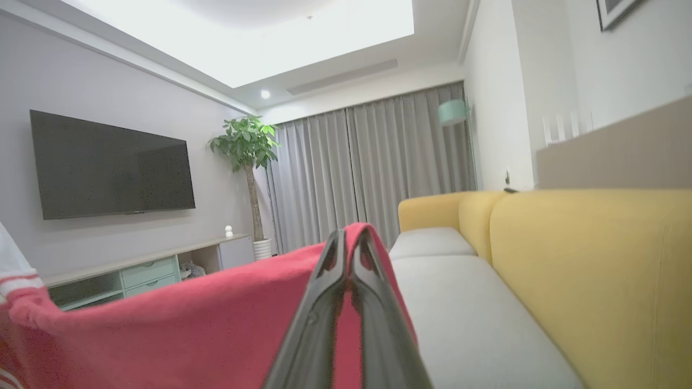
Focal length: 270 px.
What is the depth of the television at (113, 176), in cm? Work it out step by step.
True size ≈ 70.6 cm
Edges: (110, 125), (116, 213)
Size in the image = √((116 - 110)² + (213 - 125)²) = 88 px
Depth = focal length × true size / size in the image = 270 × 70.6 / 88 = 216.6 cm
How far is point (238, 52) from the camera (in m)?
2.730
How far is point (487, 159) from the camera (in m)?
2.603
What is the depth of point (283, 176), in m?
4.129
